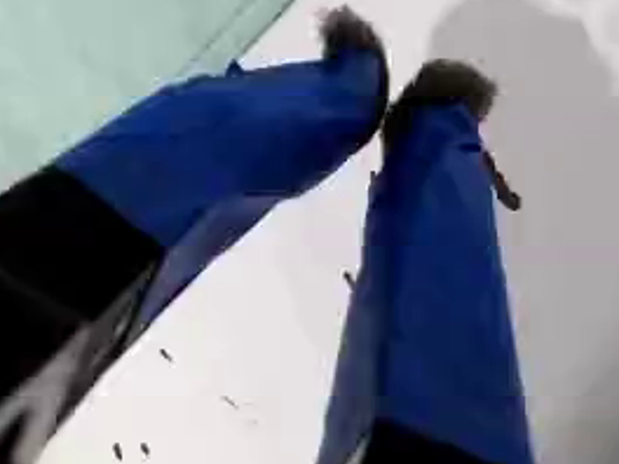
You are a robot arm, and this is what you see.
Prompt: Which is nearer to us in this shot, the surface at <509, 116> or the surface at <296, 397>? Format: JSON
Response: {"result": "surface at <509, 116>"}

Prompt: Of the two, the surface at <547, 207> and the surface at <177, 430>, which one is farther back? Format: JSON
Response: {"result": "surface at <177, 430>"}

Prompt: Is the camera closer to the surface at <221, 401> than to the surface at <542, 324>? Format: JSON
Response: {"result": false}

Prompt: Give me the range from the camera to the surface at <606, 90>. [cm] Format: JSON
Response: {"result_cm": 18.2}

